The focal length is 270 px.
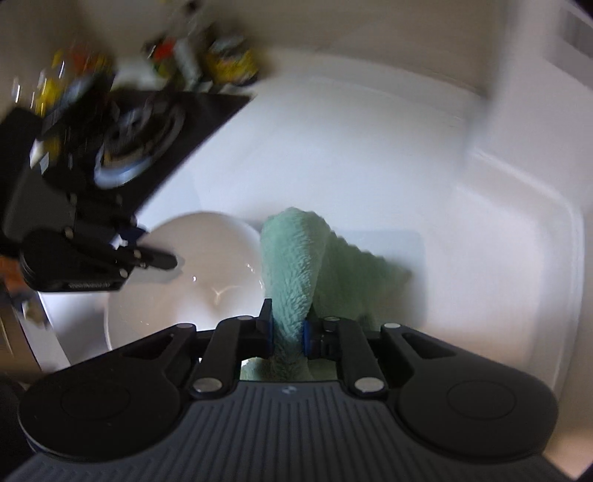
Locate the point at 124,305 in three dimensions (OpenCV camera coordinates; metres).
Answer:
(-0.154, 0.054, 0.221)

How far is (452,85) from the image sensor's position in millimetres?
340

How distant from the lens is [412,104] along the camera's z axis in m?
0.34

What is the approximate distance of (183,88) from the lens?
0.48m

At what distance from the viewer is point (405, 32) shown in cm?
30.4

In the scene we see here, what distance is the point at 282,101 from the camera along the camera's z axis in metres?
0.39

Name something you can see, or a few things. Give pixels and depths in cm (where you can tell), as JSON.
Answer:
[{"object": "green cloth", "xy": [296, 259]}, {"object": "bowl", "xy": [200, 274], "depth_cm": 25.0}]

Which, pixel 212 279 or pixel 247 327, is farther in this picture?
pixel 212 279

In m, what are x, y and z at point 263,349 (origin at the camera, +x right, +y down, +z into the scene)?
(-0.009, 0.037, 0.094)

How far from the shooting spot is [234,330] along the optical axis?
8.6 centimetres

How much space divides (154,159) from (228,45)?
23.2 centimetres

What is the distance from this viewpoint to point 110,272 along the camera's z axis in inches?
6.67

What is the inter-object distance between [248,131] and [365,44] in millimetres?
257

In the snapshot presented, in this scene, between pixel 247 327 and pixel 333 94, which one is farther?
pixel 333 94

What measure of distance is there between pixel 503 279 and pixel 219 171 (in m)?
0.35

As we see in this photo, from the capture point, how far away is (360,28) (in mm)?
335

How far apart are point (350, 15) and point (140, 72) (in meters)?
0.66
